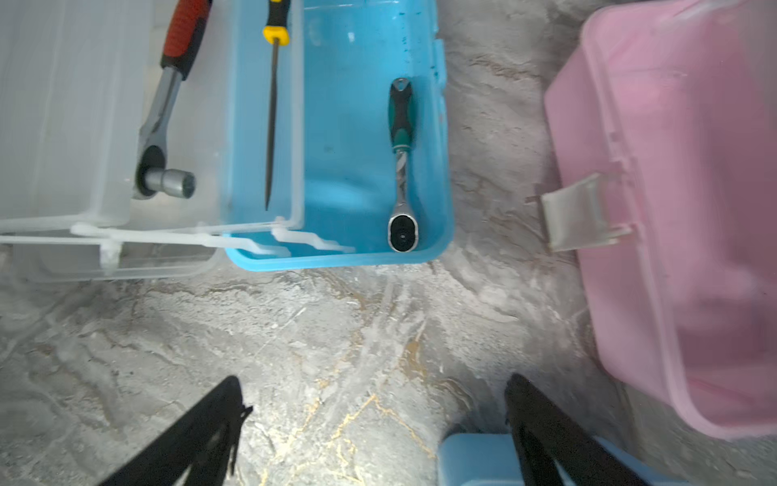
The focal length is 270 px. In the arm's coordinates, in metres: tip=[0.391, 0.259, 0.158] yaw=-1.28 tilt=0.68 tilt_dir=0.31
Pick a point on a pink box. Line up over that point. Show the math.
Pink box: pixel (662, 95)
Spot straight below the gripper: (381, 339)
Error right in the picture ≈ 0.269 m
Error up in the picture ≈ 0.213 m
Picture right, in the arm's axes = (cos(yaw), sin(yaw)) = (cos(-1.28), sin(-1.28)) = (0.287, -0.958)
Picture up, in the arm's axes = (-sin(yaw), cos(yaw)) = (0.958, 0.287)
Move = error right * picture right + error up * picture up = 0.269 * (0.287, -0.958) + 0.213 * (0.958, 0.287) = (0.281, -0.197) m
New position = tip + move = (0.391, 0.259) + (0.281, -0.197) = (0.672, 0.062) m
Distance to move = sqrt(0.281^2 + (-0.197)^2) = 0.343 m
Already lined up (within 0.02 m)? 0.343 >= 0.02, so no
